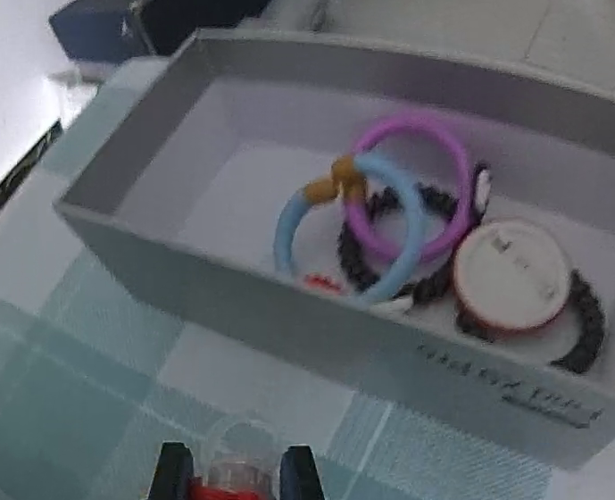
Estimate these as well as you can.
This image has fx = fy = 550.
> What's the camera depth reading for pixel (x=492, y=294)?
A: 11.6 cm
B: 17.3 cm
B
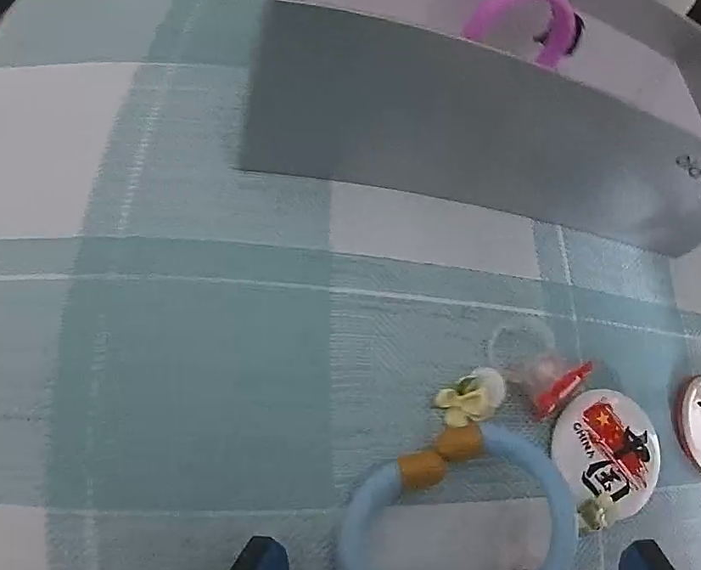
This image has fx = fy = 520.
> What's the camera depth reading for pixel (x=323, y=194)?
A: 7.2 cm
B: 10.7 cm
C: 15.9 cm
C
